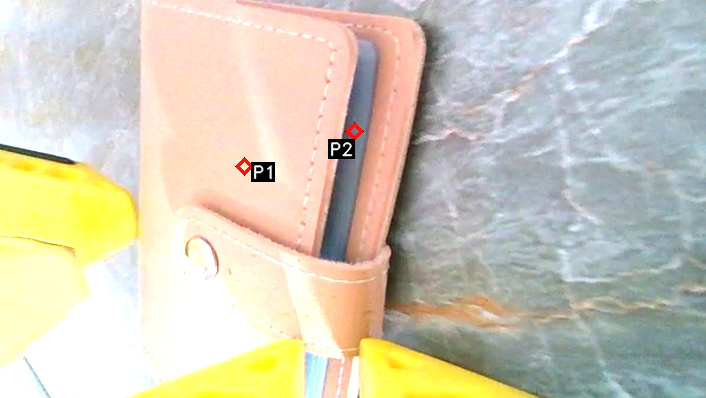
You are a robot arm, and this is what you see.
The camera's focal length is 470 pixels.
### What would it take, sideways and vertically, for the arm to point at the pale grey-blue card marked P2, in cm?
0.4 centimeters to the right, then 4.5 centimeters up

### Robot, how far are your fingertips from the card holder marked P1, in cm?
4.3 centimeters

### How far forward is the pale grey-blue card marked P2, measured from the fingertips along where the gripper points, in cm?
1.0 centimeters

